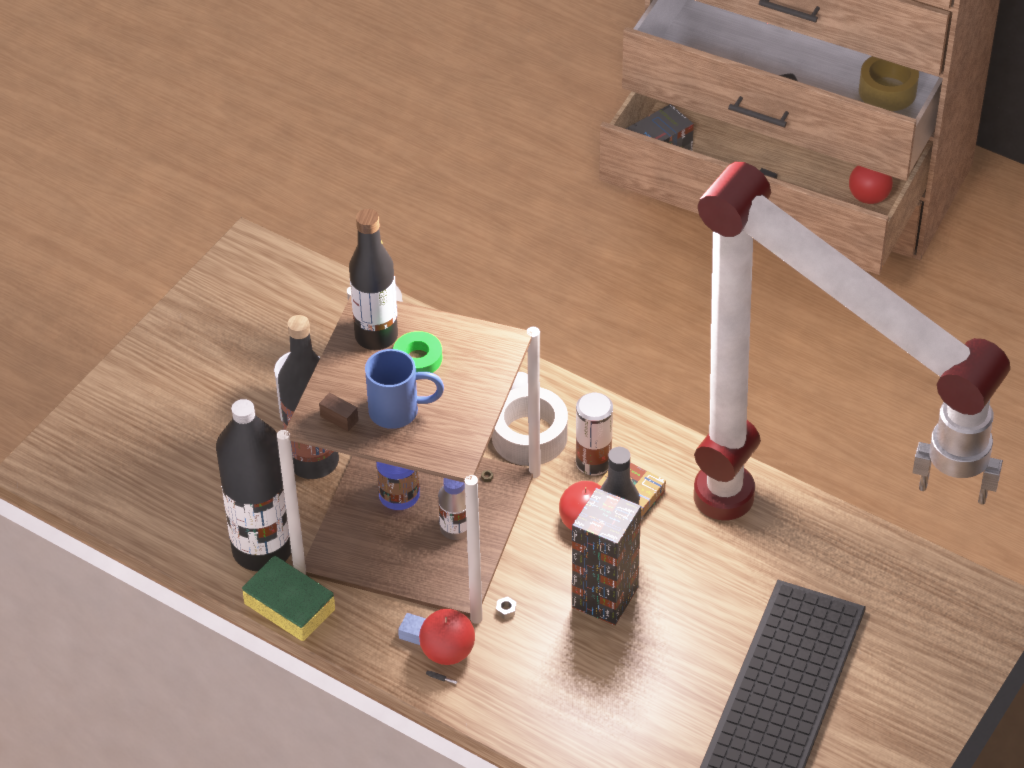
> What is the depth value of the block at <410, 628> in m?
3.69 m
> Find the distance between the mug at <395, 388> and the camera. In m, please.
3.49 m
> Answer this for the image: the spot at <909, 393> closer to the camera than the can at <593, 433>?
nope
